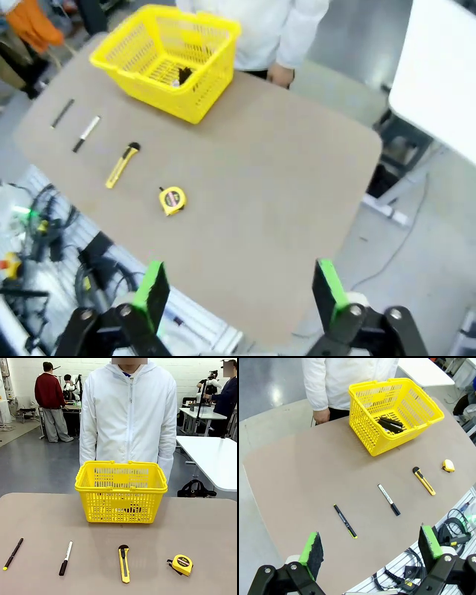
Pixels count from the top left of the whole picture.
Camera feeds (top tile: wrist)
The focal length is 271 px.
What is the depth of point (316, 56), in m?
1.972
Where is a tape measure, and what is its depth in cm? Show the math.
Location: (172, 201)
Endpoints: (169, 186), (177, 212)
Size in the image = √((177 - 169)² + (212 - 186)²) = 27 px
True size ≈ 6.4 cm
Depth = focal length · true size / size in the image = 271 · 6.4 / 27 = 64.2 cm
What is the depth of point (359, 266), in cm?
142.2
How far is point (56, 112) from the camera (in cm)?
80.2
